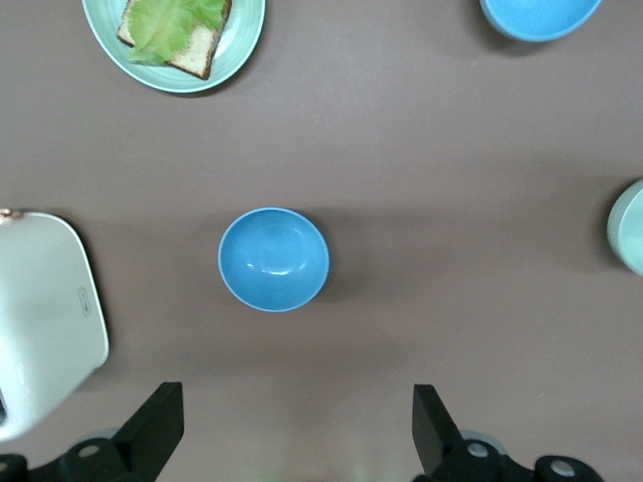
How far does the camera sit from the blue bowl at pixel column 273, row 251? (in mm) 524
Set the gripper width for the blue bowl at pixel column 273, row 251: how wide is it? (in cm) 13.6
